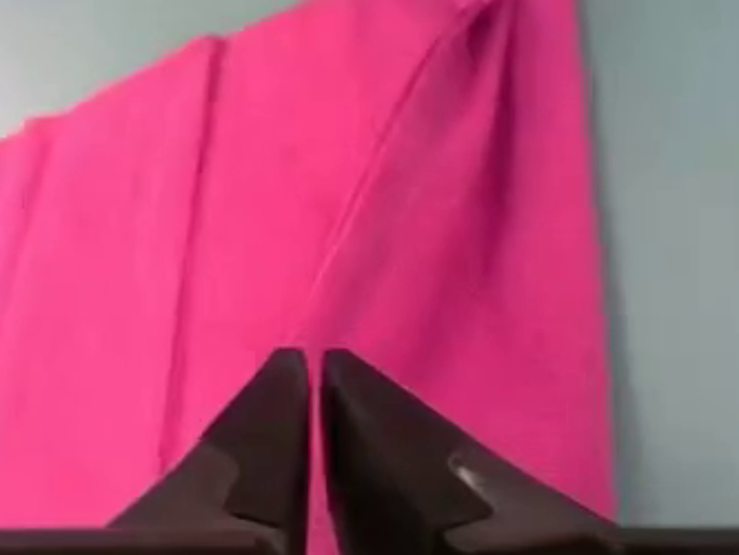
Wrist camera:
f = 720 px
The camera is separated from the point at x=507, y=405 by 0.20 metres.
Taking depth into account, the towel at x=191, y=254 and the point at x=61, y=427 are 0.09 metres apart.
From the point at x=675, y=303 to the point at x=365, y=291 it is 0.08 metres.
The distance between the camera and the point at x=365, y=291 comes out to 0.23 metres.
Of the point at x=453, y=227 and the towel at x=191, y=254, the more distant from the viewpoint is the towel at x=191, y=254.
